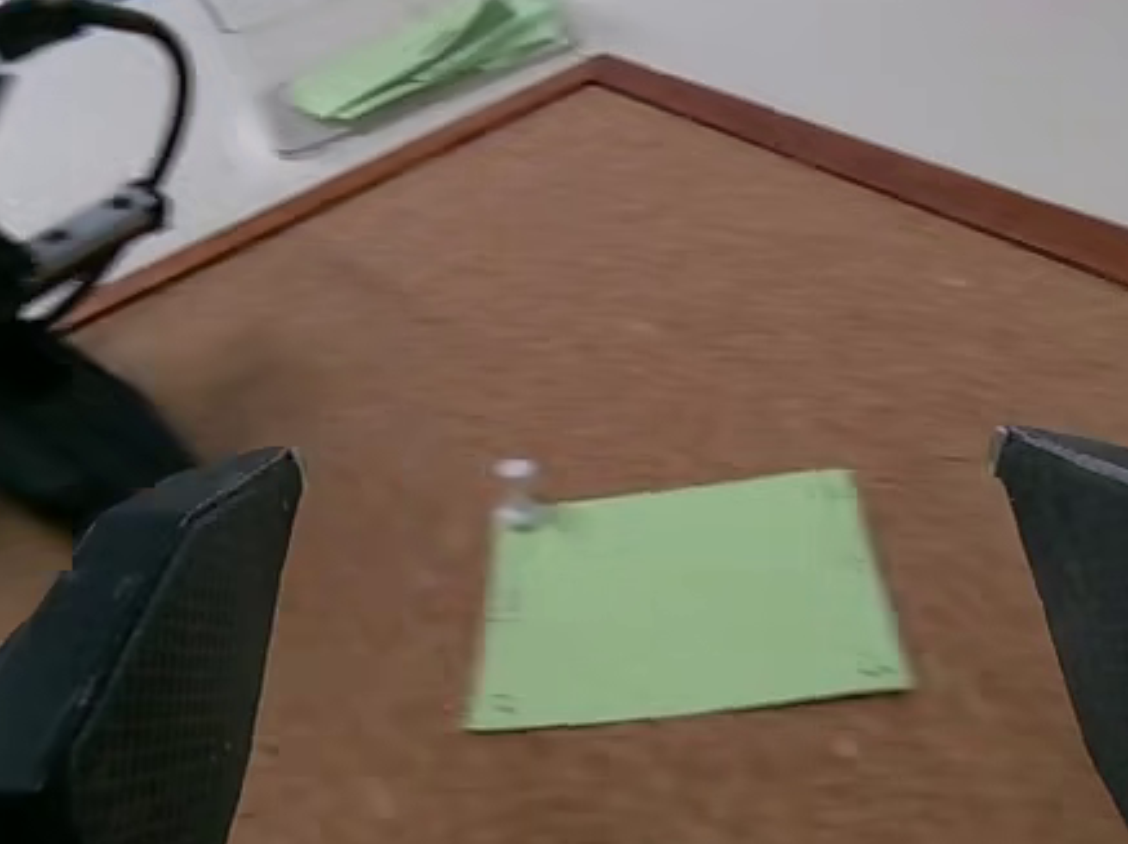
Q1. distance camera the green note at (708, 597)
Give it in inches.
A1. around 7.2 in

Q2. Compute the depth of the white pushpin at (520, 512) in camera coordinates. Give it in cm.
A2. around 20.5 cm

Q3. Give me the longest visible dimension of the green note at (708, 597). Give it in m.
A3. around 0.071 m

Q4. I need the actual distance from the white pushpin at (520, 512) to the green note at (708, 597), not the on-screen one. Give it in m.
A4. around 0.043 m

